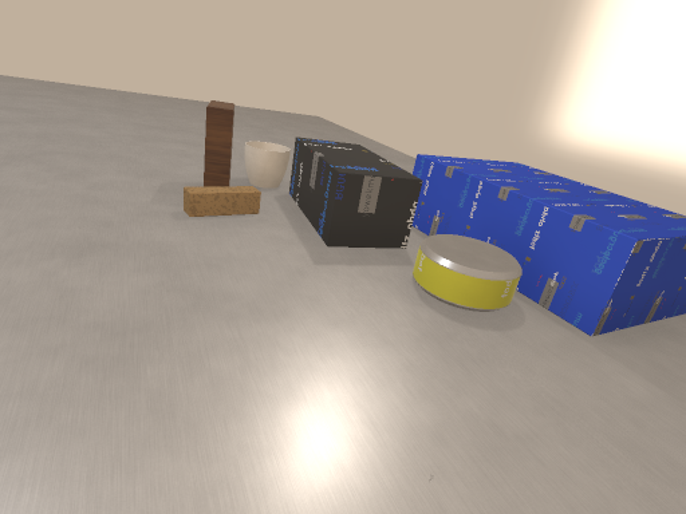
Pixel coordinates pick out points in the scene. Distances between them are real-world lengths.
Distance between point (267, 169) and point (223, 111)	0.11 m
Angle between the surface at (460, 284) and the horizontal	90 deg
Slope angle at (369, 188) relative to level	90 deg
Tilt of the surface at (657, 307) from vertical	0 deg
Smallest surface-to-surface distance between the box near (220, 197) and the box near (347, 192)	0.05 m
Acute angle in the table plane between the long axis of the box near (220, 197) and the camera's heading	51 deg
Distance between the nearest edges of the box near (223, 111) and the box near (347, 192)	0.07 m
